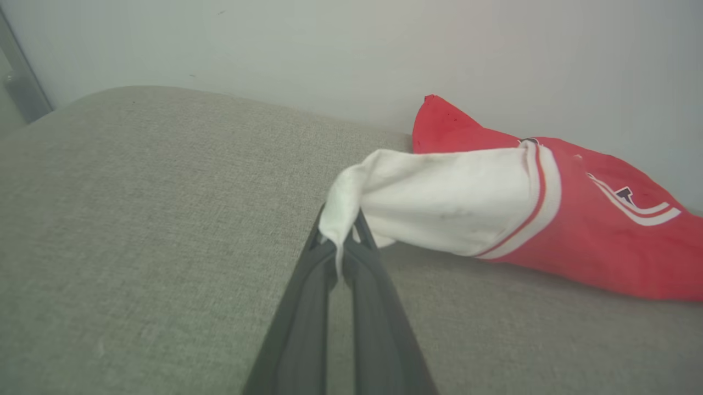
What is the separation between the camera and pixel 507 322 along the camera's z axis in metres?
0.153

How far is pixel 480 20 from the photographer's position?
0.356 metres

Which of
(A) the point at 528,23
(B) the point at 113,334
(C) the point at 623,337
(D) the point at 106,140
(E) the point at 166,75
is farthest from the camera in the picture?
(E) the point at 166,75

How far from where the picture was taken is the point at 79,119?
0.235m

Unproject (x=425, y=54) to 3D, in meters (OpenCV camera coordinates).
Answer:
(0.113, -0.199, 0.393)

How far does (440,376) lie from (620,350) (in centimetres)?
12.3

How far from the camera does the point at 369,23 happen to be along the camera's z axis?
37.5 cm

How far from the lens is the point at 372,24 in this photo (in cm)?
37.5

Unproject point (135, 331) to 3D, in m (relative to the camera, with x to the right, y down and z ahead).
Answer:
(-0.099, 0.066, 0.121)

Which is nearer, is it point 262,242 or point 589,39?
point 262,242

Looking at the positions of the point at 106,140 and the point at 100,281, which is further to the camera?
the point at 106,140

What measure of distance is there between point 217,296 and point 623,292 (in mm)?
265

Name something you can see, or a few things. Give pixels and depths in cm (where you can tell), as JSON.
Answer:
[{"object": "pale wall", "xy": [274, 44], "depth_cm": 40.9}, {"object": "garment", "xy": [582, 231]}, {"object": "white sleeve", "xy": [450, 199]}]

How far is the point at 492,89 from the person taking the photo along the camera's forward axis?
0.414 metres

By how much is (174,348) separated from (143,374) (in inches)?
0.56

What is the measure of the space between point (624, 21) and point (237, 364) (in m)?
0.561

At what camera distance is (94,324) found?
0.119 metres

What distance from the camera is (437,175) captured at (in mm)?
140
